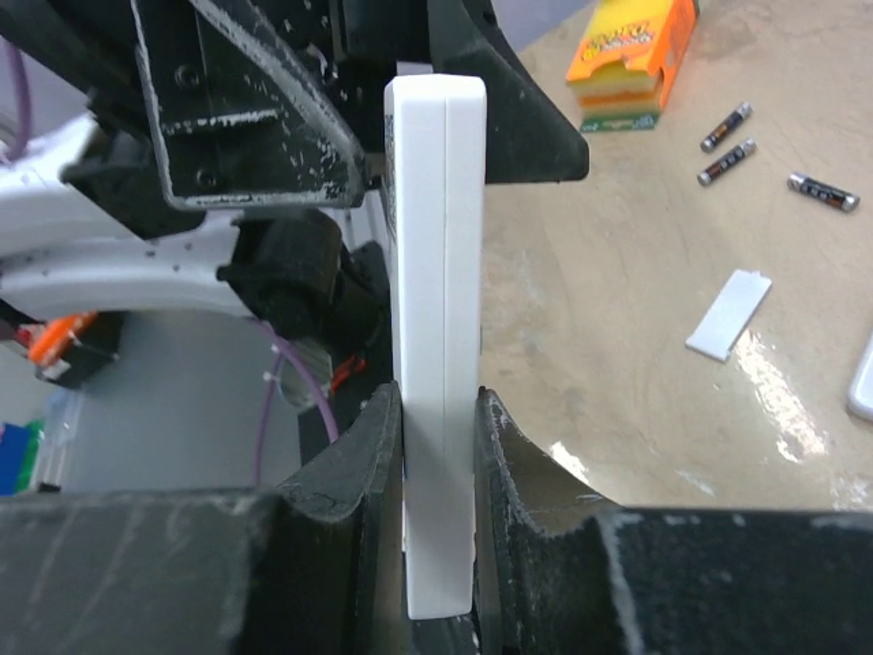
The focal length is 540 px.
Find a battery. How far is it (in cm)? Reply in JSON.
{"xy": [716, 169], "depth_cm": 38.2}
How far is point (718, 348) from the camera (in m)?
0.33
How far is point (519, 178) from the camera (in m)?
0.20
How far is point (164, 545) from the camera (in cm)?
3.2
